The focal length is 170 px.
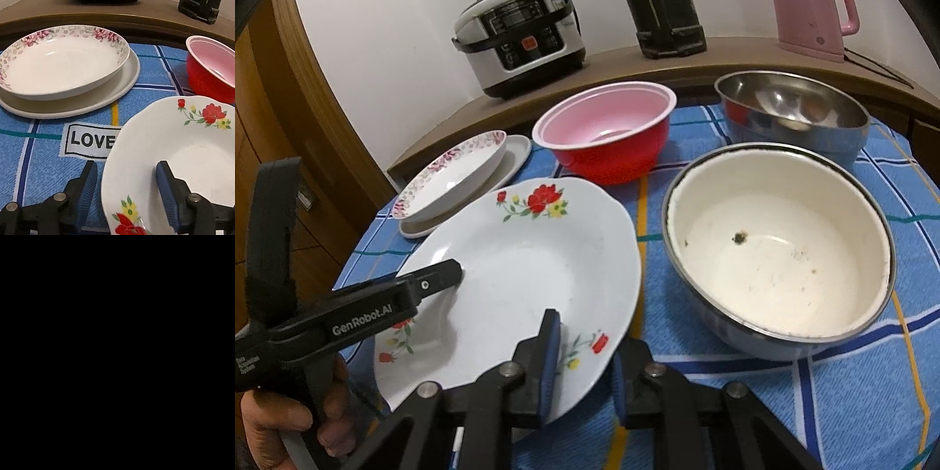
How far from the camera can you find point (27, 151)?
0.426 feet

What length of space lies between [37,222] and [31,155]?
0.247ft

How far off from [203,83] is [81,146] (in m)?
0.14

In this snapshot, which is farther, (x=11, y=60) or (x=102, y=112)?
(x=11, y=60)

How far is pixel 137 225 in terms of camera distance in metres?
0.08

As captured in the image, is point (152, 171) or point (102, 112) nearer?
point (152, 171)

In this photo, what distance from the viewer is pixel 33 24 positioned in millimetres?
257

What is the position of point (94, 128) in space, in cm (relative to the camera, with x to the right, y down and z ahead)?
(-2.1, 1.1, 15.2)

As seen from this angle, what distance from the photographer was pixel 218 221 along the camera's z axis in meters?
0.06

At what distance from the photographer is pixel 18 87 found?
174mm

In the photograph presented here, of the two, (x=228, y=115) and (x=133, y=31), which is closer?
(x=228, y=115)

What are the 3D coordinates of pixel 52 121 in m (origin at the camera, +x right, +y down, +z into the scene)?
(-0.064, 0.003, 0.154)

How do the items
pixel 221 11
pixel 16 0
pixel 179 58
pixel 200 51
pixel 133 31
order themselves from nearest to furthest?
pixel 200 51 < pixel 179 58 < pixel 133 31 < pixel 16 0 < pixel 221 11

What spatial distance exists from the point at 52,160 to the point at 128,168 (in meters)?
0.07

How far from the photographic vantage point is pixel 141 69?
0.728 ft

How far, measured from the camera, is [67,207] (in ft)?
0.24

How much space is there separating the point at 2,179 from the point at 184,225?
0.14m

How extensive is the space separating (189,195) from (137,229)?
0.04m

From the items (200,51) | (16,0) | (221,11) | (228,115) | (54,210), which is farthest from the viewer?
(221,11)

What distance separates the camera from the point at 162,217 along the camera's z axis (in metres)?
0.10

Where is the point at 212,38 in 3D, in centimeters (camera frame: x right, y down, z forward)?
(20.1, -17.2, 28.6)

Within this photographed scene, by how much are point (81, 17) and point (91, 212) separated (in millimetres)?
299

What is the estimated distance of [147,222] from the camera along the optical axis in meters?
0.09
